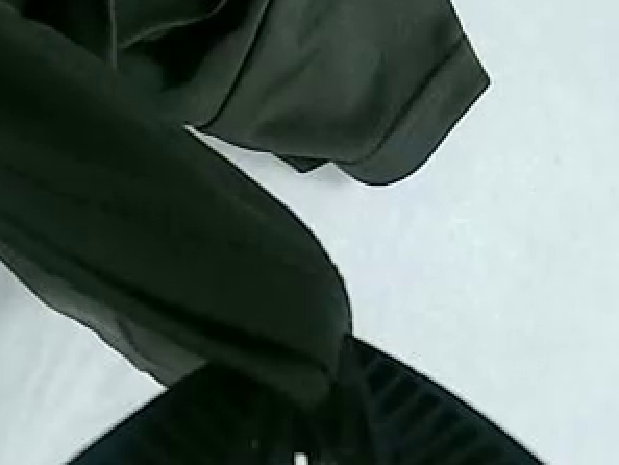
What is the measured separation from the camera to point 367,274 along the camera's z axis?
32.0cm

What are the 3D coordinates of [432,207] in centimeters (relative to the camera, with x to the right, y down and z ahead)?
(4.3, -0.9, 32.6)

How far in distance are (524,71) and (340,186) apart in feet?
0.271

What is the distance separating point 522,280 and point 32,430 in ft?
0.575

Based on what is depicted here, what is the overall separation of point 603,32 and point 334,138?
12.7cm

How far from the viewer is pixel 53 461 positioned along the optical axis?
0.287 metres

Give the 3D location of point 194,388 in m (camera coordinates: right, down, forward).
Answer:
(-0.015, 0.021, 0.126)

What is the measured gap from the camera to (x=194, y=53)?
26.0 cm

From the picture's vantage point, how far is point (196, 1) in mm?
257

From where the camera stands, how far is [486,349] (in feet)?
1.118

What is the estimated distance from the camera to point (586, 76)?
0.345 m

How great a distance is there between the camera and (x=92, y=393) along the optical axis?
0.290 meters

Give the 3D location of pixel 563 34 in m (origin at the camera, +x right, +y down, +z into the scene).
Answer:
(0.093, -0.073, 0.339)

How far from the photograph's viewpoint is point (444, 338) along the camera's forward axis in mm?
334

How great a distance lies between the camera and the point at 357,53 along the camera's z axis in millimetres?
285

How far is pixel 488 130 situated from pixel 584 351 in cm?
9.6
